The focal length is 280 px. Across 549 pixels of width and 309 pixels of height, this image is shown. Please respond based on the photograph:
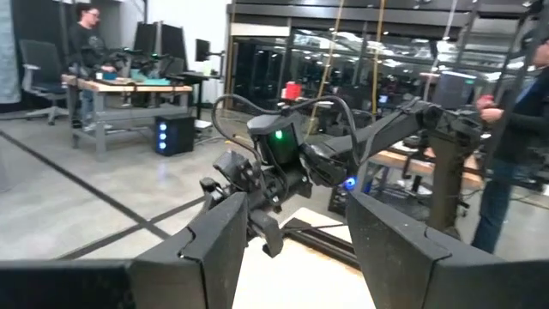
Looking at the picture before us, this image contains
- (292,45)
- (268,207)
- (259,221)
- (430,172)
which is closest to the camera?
(259,221)

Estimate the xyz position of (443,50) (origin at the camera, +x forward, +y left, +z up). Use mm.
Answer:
(4230, -2565, 1645)

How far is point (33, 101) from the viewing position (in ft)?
13.653

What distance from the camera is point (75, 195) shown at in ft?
7.935

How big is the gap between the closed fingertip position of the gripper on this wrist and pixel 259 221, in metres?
0.232

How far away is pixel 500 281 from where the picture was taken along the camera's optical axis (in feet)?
0.142

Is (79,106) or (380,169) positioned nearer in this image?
(380,169)

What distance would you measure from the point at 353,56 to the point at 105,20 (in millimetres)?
4145

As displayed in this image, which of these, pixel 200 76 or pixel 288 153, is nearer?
pixel 288 153

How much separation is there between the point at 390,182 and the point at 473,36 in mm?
2859

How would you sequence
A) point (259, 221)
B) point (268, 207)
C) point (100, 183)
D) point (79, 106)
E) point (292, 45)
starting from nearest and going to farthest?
point (259, 221), point (268, 207), point (100, 183), point (79, 106), point (292, 45)

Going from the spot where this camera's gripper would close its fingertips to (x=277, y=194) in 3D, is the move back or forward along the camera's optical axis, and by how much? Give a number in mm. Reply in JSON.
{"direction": "forward", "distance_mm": 292}

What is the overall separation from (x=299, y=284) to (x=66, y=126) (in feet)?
16.052

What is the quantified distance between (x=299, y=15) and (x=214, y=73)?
2029mm

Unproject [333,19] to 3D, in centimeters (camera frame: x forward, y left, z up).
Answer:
(489.3, -101.0, 244.1)

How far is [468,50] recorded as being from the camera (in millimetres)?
4103

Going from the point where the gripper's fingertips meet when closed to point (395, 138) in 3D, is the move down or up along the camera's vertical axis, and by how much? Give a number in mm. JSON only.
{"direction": "up", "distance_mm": 51}

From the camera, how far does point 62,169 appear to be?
2843mm

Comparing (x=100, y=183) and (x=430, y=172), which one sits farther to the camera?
(x=100, y=183)

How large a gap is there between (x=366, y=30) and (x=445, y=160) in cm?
484.3

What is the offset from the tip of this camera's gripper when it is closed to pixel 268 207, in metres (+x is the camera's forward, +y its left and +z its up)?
(0.283, 0.022, -0.051)

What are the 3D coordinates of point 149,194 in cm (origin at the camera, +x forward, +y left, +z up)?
(261.7, 119.6, -35.1)

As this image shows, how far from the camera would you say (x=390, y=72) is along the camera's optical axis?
461.6 centimetres

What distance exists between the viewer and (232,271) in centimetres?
8.2

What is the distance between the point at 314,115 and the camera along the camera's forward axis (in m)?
5.194

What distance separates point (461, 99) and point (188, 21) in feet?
15.195

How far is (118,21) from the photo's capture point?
14.832 ft
